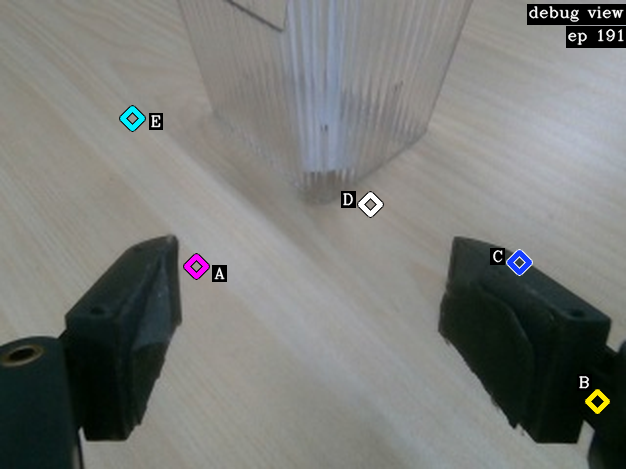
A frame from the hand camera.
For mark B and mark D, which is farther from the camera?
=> mark D
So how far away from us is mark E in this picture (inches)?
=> 9.7
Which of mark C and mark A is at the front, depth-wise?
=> mark C
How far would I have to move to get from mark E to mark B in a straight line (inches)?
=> 10.0
